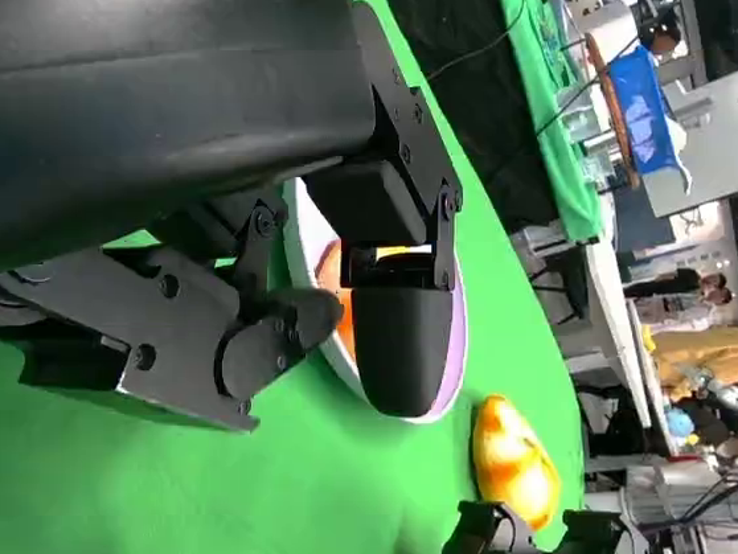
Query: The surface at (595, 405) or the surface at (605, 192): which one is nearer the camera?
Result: surface at (605, 192)
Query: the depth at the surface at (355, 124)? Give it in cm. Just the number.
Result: 8.8
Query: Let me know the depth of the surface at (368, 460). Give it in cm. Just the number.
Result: 27.7
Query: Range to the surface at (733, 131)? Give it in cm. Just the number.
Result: 132.1
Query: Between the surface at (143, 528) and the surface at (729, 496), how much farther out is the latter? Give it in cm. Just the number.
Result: 196.4
